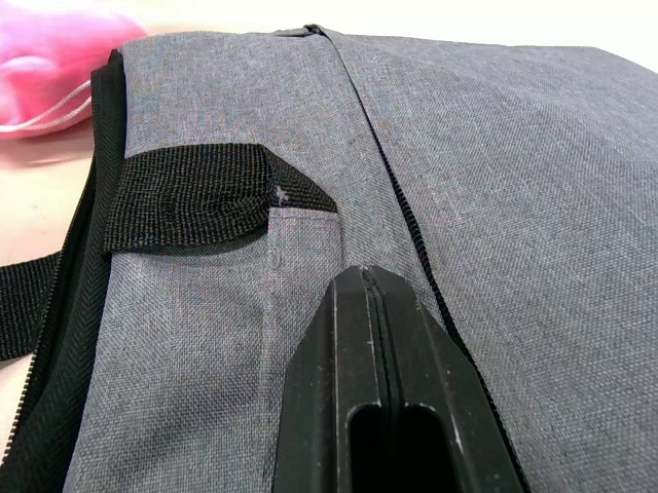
Is the point at (185, 80) in excess of 12 inches from the lens? Write 1 for yes and 0 for no.
Answer:
0
Is the camera closer to the point at (140, 245) than to the point at (397, 355)? Write 1 for yes and 0 for no.
Answer:
0
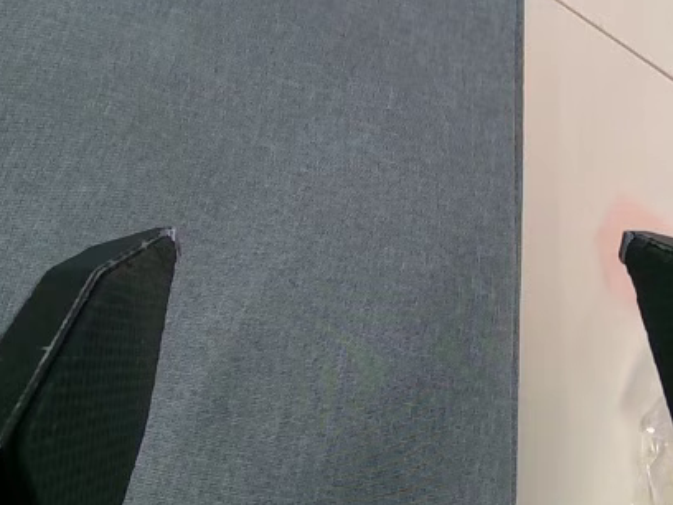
Is the point at (332, 253) in excess of 20 inches from the lens? Write 1 for yes and 0 for no.
Answer:
0
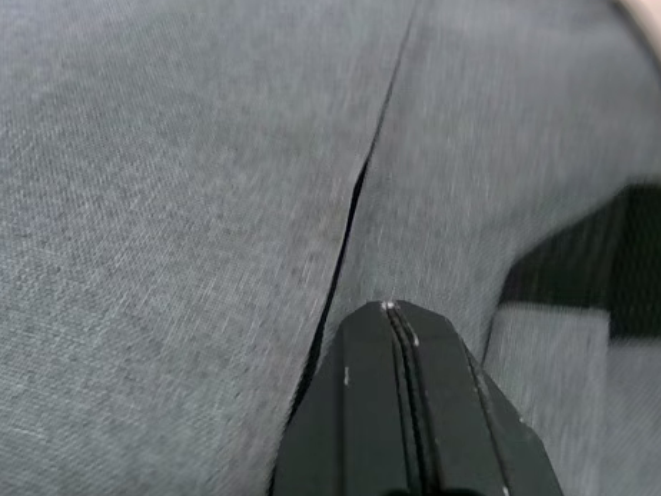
Is the point at (301, 162) in excess of 2.1 inches from the lens? Write 1 for yes and 0 for no.
Answer:
1
